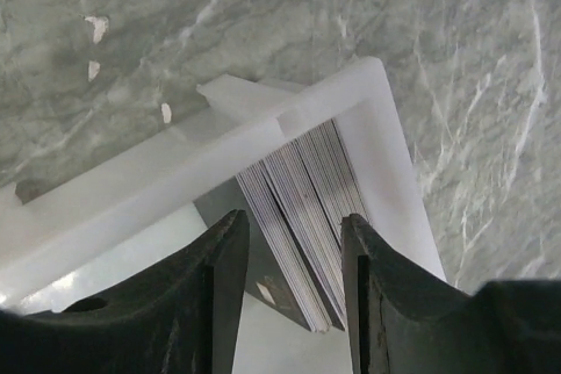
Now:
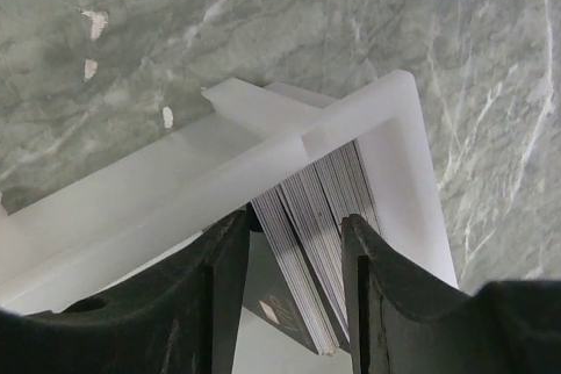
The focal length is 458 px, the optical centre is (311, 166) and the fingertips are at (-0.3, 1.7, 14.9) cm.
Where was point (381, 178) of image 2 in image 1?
[362, 159]
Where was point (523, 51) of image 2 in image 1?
[510, 43]
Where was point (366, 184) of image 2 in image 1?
[348, 164]
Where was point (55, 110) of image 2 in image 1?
[62, 108]
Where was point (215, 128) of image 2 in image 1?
[210, 122]
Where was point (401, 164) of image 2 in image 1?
[378, 145]
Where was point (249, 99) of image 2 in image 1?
[237, 90]
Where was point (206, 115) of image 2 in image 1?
[201, 110]
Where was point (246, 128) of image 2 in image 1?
[236, 118]
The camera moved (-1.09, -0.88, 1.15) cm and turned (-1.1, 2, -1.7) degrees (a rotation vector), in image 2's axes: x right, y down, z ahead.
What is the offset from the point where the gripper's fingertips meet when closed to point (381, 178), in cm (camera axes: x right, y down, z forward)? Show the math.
In image 1: (362, 159)
Lens distortion: small
Corrected for the turn = (362, 159) rotated by (1.1, -2, 1.7) degrees = (346, 152)
Shift in x = 346 - 381 = -35 px
Pixels from centre = 346 - 311 = 35 px
Depth = (focal length × move right - pixels from centre × move ahead) / shift = (458 × (-1.09) - 35 × 1.15) / (-35) = (-499.22 - 40.25) / (-35) = -539.47 / (-35) = 15.4 cm
Right of the camera = (x - centre x) × depth / focal length = (381 - 311) × 15.4 / 458 = 2.4 cm
Down from the camera = (y - centre y) × depth / focal length = (178 - 166) × 15.4 / 458 = 0.4 cm
Offset = (right, down, depth) - fingertips = (2.4, 0.4, 15.4) - (-0.3, 1.7, 14.9) = (2.7, -1.3, 0.5) cm
Between the fingers? maybe
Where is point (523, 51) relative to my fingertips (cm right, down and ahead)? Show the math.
In image 1: (510, 43)
Lens distortion: small
Corrected for the turn = (510, 43) rotated by (1.1, -2, 1.7) degrees = (496, 41)
Shift in x = 496 - 523 = -27 px
Pixels from centre = 496 - 311 = 185 px
Depth = (focal length × move right - pixels from centre × move ahead) / shift = (458 × (-1.09) - 185 × 1.15) / (-27) = (-499.22 - 212.75) / (-27) = -711.97 / (-27) = 26.4 cm
Right of the camera = (x - centre x) × depth / focal length = (523 - 311) × 26.4 / 458 = 12.2 cm
Down from the camera = (y - centre y) × depth / focal length = (51 - 166) × 26.4 / 458 = -6.6 cm
Offset = (right, down, depth) - fingertips = (12.2, -6.6, 26.4) - (-0.3, 1.7, 14.9) = (12.5, -8.3, 11.5) cm
Between the fingers? no
